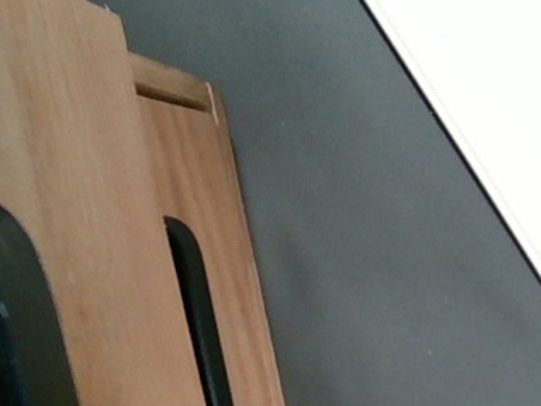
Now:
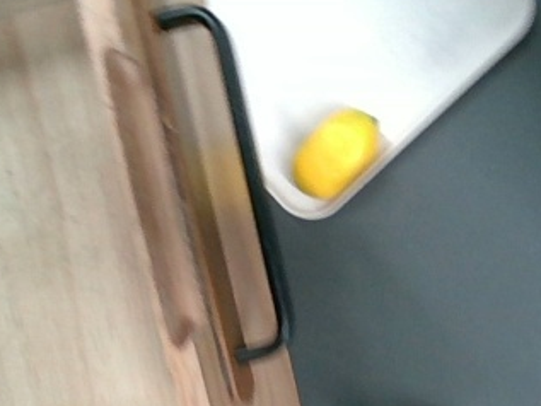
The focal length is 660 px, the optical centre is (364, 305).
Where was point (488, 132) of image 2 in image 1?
out of view
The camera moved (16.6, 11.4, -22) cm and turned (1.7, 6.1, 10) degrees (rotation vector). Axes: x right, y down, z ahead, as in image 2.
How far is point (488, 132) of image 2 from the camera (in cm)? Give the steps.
Match in image 1: out of view, so can't triangulate
Depth by eye ≈ 54.5 cm
